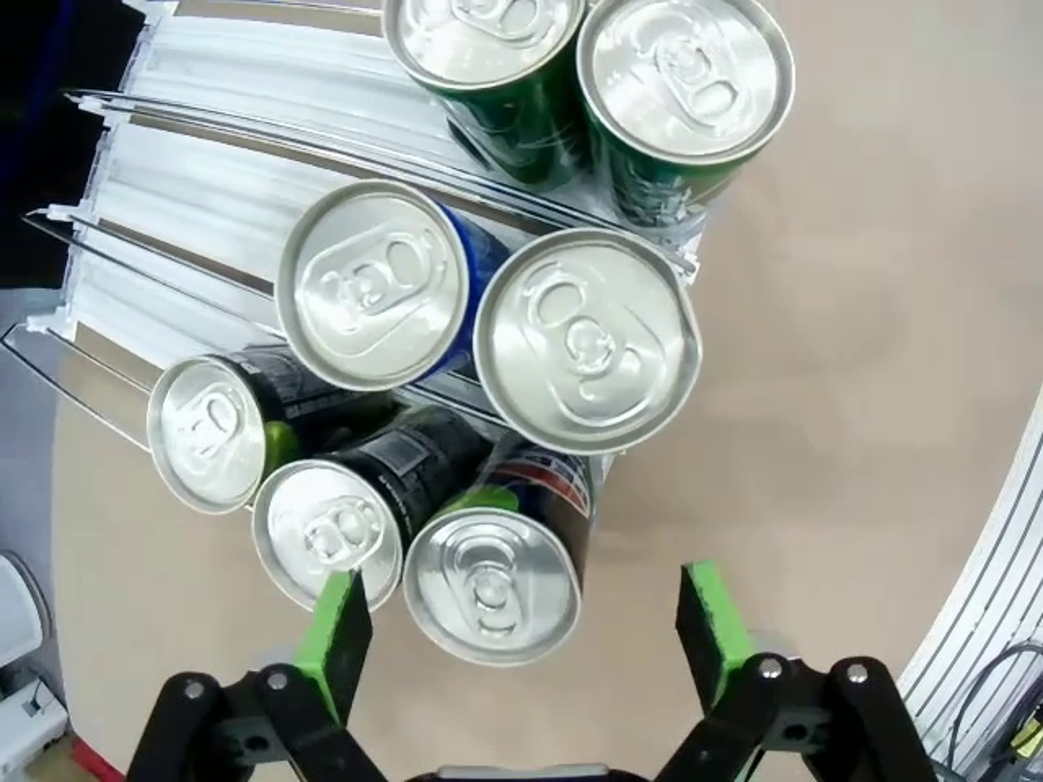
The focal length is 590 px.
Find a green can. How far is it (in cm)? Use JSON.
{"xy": [686, 80], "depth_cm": 11.9}
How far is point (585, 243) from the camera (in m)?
0.127
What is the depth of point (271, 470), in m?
0.173
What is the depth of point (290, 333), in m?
0.143
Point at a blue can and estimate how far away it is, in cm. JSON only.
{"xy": [385, 272], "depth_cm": 13.6}
